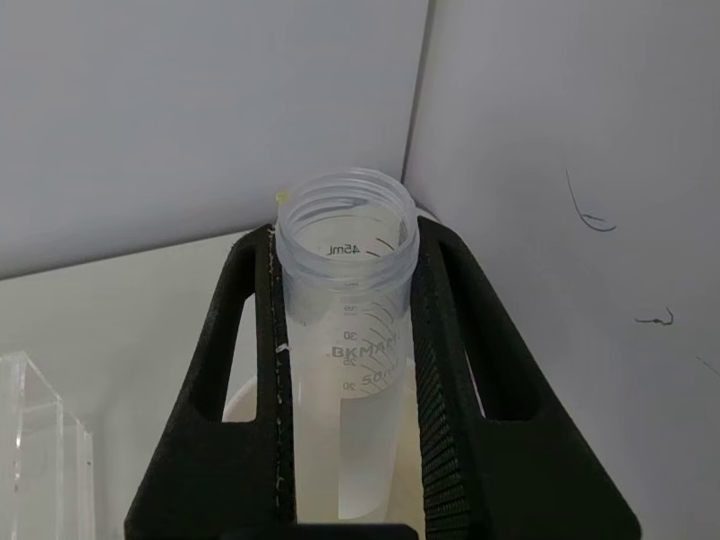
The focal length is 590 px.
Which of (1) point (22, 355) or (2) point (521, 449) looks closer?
(2) point (521, 449)

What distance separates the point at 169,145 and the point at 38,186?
0.223 feet

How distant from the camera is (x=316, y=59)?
27.2cm

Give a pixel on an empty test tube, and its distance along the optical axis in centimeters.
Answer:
(345,315), 14.8 centimeters

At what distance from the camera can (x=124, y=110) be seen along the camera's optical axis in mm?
256

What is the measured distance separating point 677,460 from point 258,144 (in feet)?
0.730

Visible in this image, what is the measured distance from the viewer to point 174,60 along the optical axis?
0.247 meters

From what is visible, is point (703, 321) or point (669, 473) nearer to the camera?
point (703, 321)

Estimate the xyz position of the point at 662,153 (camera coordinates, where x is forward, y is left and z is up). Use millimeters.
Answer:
(169, -82, 32)

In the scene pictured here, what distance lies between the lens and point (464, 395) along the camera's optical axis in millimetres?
110

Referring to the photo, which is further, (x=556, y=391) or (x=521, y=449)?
(x=556, y=391)

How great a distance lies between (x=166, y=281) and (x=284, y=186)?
0.084m

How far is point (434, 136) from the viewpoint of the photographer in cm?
30.7

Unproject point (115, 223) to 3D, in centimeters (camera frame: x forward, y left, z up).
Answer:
(30.5, 13.3, 2.5)

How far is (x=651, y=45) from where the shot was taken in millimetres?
163

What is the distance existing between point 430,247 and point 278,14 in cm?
15.2

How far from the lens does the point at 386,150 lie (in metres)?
0.332

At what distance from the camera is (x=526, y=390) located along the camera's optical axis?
115 mm
